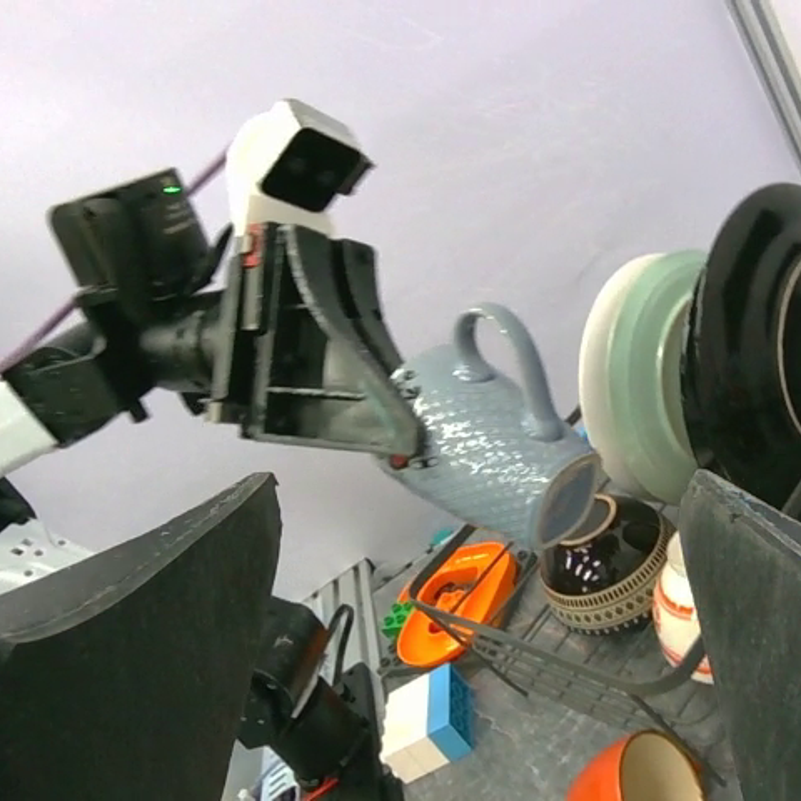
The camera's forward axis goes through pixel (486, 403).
Operator: Vector, fingertips to the orange cup, camera axes x right, y down, z forward, cm.
Robot: (8.0, 17.0, 21.7)
Operator: Report the 3D vector pointing from the gripper's fingertips to the blue-grey mug. Axes: x right, y down, z forward. Units: cm.
Robot: (0.8, 0.9, 13.4)
